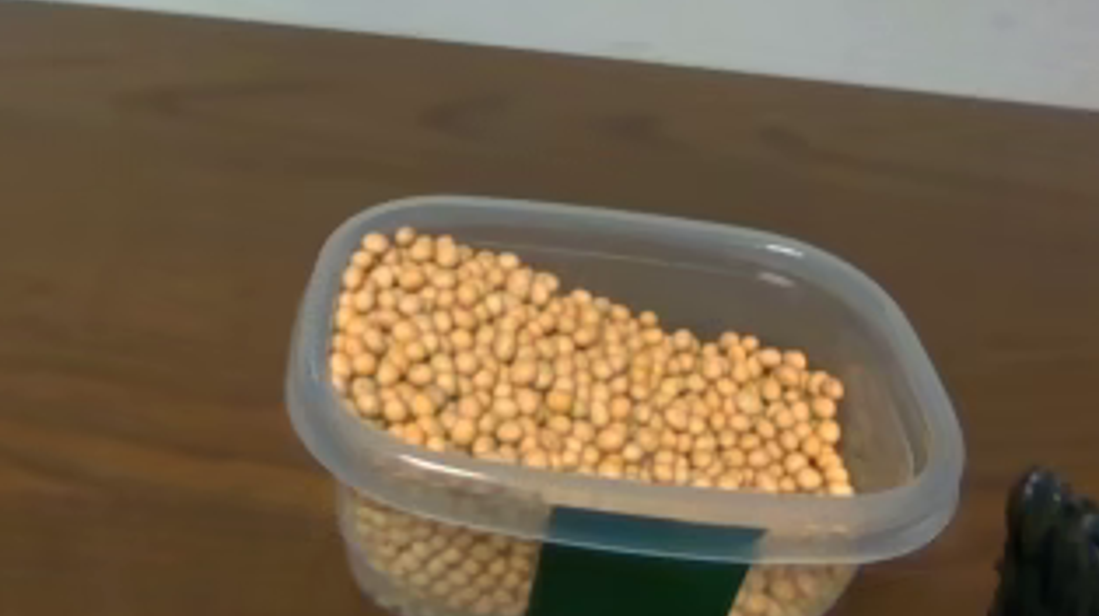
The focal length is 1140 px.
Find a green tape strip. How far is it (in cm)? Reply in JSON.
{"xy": [631, 607], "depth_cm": 26.8}
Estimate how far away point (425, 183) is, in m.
0.485
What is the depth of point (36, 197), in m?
0.449
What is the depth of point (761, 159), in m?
0.529
